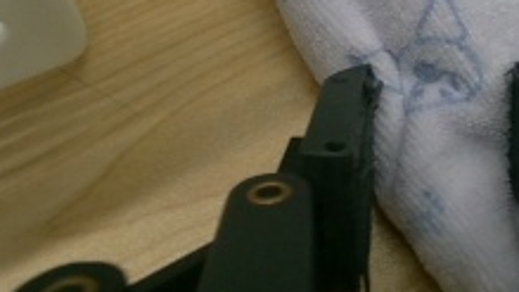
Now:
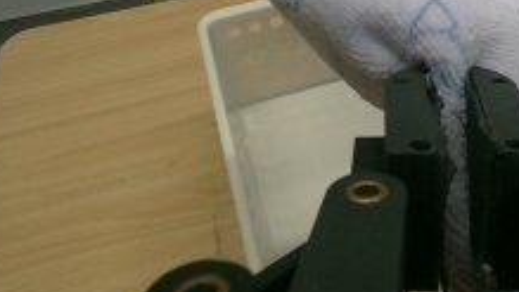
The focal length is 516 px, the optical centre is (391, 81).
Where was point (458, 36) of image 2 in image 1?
moved
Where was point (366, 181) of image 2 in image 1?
on the gripper
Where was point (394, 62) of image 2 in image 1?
moved
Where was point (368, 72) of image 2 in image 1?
moved
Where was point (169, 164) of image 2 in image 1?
out of view
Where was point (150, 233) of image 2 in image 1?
out of view
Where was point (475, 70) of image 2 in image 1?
moved
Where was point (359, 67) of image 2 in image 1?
moved
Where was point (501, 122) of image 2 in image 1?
on the gripper
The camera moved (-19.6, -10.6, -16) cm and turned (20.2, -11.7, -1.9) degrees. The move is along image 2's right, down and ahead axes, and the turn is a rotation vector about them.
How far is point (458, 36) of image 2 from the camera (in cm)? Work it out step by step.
Match in image 1: it moved, so can't triangulate
Depth: about 12.6 cm
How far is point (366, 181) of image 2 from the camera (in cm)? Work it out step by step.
Match in image 1: it moves with the camera, so can't triangulate
Depth: about 7.3 cm
